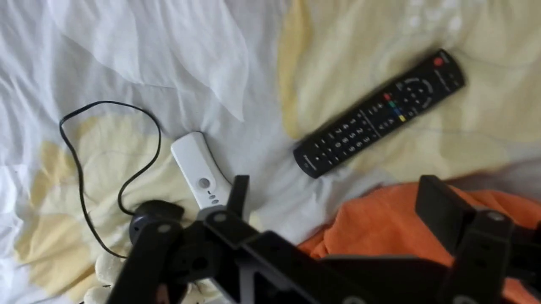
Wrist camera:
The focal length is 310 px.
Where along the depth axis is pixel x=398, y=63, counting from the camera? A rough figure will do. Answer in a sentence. Pixel x=398, y=63 has a depth from the camera of 35 centimeters.
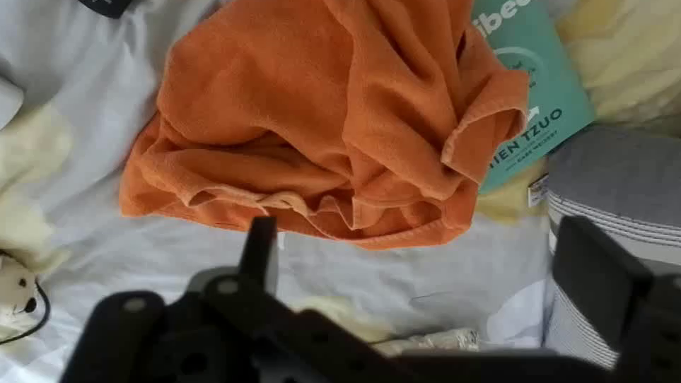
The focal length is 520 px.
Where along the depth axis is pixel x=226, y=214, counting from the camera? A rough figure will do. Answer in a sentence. Pixel x=226, y=214 has a depth from the camera of 51 centimeters.
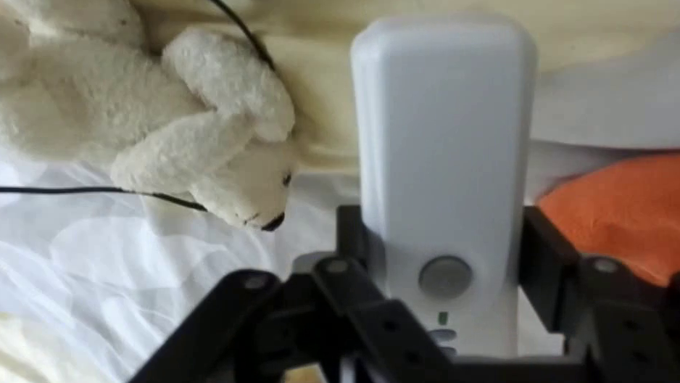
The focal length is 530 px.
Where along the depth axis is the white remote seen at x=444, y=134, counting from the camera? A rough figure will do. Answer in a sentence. The white remote seen at x=444, y=134 has a depth from the camera of 13 centimeters.
